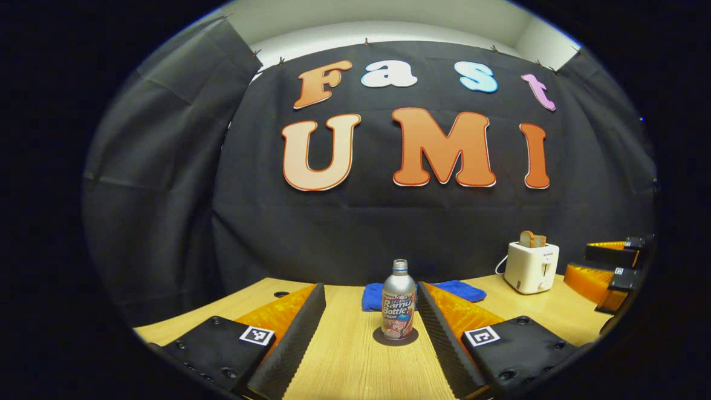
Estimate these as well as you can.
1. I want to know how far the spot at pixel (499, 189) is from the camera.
52.7cm
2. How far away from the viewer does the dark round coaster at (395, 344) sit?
27.5cm
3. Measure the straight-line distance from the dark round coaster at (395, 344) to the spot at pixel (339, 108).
80.8cm
